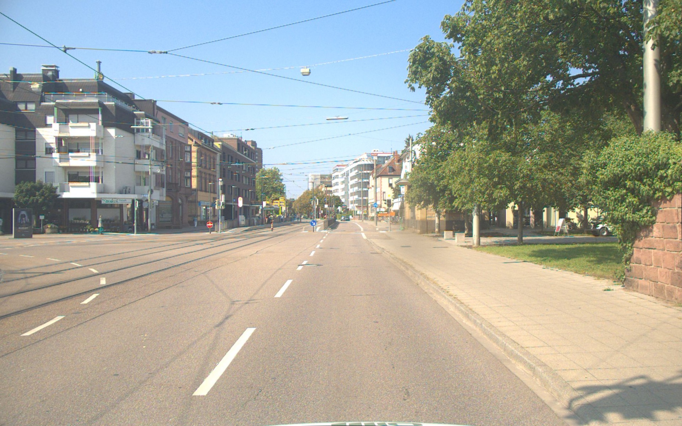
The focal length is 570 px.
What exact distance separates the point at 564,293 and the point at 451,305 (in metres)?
1.91

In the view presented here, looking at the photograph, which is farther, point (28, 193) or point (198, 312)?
point (28, 193)

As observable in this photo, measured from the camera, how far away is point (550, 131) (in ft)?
84.4

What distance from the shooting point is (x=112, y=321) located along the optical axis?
8681 mm

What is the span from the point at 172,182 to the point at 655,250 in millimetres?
68919

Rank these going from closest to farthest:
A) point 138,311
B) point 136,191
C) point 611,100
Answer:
point 138,311 → point 611,100 → point 136,191

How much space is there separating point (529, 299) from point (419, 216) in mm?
36544

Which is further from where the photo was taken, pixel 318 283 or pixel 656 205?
pixel 318 283

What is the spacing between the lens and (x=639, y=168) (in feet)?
29.0

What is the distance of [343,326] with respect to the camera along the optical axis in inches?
310

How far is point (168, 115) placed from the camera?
74482 mm

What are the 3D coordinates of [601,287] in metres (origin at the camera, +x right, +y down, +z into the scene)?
(4.55, 1.32, 10.22)

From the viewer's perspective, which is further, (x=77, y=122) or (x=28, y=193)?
(x=77, y=122)

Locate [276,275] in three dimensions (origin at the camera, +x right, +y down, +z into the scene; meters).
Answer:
(-1.80, 1.61, 14.69)

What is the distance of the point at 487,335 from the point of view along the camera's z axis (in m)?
7.56

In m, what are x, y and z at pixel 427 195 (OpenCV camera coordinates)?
(5.47, -0.92, 38.87)

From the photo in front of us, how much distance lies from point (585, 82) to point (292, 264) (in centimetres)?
1000

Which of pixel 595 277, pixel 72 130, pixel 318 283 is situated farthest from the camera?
pixel 72 130

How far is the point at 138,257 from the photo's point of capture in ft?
74.2

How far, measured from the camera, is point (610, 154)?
966 centimetres

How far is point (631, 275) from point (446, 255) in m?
10.6

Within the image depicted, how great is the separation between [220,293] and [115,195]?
4987 centimetres

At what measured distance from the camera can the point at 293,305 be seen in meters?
9.76
